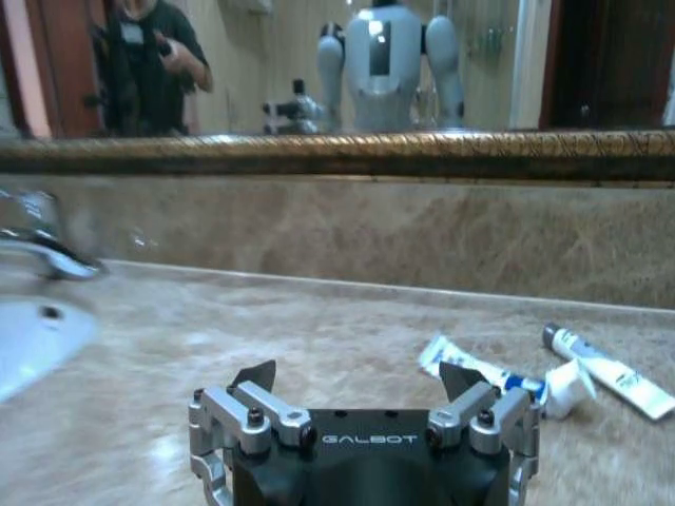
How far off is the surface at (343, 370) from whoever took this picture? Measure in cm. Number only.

36.6

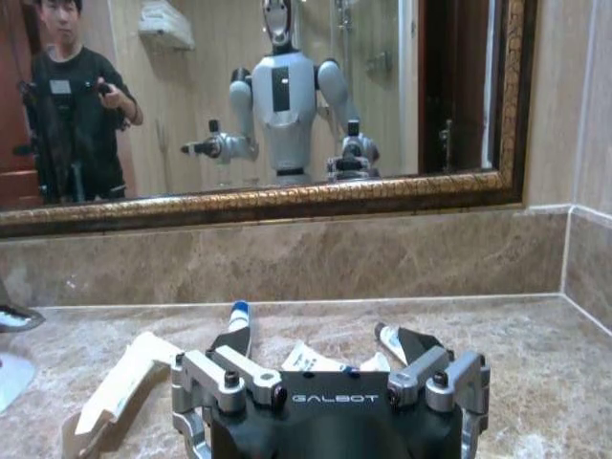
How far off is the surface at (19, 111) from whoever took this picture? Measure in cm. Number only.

202.3

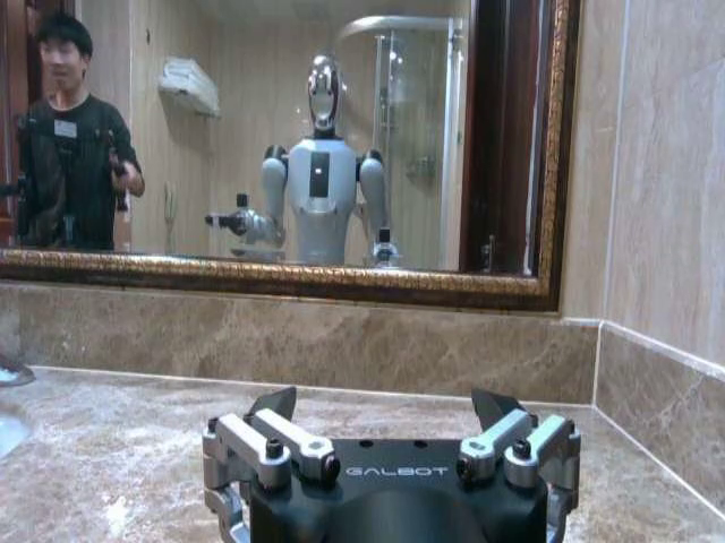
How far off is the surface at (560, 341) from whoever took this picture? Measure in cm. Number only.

66.4

